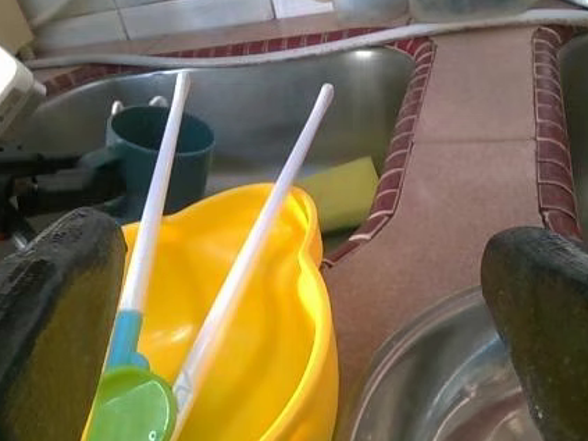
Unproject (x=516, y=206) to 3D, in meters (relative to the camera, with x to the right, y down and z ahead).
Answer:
(0.097, -0.006, 0.251)

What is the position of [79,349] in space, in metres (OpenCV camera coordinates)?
(-0.030, 0.018, 0.077)

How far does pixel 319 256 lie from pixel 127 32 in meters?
0.565

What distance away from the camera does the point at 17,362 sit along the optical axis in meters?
0.059

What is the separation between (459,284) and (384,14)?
1.083 feet

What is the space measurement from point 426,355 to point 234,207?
0.076m

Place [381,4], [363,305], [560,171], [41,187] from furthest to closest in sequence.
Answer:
[381,4]
[41,187]
[560,171]
[363,305]

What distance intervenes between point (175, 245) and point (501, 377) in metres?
0.107

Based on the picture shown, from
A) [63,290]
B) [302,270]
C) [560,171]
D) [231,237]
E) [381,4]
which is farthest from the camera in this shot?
[381,4]

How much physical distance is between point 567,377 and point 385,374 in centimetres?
8.3

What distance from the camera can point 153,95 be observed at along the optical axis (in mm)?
568

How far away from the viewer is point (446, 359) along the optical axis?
16.4 centimetres

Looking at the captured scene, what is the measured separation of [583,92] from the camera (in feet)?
1.401

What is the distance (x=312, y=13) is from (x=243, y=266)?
1.475ft

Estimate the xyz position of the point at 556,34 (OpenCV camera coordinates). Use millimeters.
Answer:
(182, -129, 397)

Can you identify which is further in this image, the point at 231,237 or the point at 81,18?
the point at 81,18

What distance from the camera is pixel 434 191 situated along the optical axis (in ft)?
0.895

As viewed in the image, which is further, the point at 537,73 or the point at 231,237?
the point at 537,73

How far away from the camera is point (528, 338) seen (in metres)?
0.090

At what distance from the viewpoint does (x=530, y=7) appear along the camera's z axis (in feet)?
1.341

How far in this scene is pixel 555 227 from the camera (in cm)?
23.5

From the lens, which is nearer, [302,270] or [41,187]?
[302,270]

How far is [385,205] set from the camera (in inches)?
10.75
